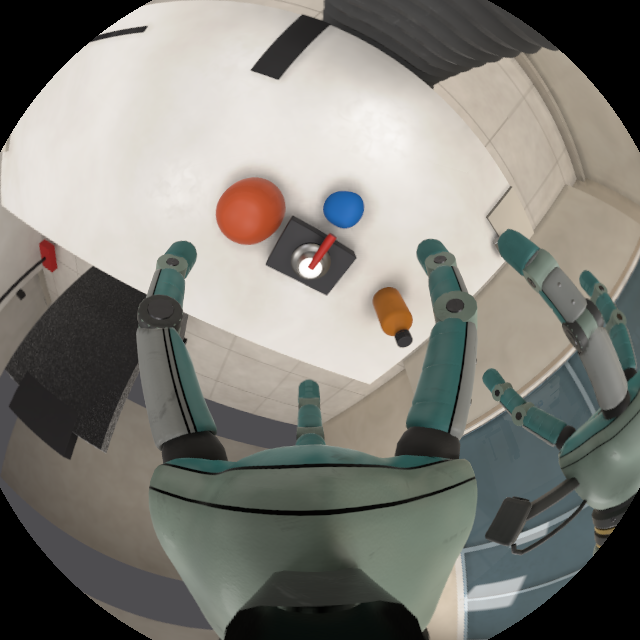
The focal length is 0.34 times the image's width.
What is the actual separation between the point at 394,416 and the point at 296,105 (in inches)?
86.47

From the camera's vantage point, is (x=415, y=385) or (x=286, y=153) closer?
(x=286, y=153)

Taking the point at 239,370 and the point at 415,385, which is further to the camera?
the point at 239,370

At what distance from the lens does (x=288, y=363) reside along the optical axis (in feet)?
6.20

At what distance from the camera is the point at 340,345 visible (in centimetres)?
63.3

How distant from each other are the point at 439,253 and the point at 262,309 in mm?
488

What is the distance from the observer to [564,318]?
0.169 ft

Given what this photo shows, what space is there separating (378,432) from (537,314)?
5.751ft

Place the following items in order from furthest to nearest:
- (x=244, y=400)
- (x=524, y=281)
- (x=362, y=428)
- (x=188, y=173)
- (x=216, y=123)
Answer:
(x=244, y=400), (x=362, y=428), (x=524, y=281), (x=188, y=173), (x=216, y=123)

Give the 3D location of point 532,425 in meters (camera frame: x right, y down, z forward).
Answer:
(0.163, 0.081, 0.095)

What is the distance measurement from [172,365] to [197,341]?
76.24 inches

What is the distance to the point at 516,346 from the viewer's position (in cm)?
101.3

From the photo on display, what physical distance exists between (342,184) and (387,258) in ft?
0.62

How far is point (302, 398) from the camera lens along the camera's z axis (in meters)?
0.16

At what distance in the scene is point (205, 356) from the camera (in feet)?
5.96

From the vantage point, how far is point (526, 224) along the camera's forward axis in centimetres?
35.5

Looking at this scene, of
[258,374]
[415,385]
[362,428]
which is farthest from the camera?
[362,428]

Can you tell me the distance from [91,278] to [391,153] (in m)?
1.06

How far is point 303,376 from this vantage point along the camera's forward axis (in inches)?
79.78

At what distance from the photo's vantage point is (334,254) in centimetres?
41.2

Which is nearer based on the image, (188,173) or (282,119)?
(282,119)

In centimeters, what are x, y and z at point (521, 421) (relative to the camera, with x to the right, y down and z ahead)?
(16.3, 8.2, 10.8)

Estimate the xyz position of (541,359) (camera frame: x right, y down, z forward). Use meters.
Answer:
(1.349, 0.241, 0.817)
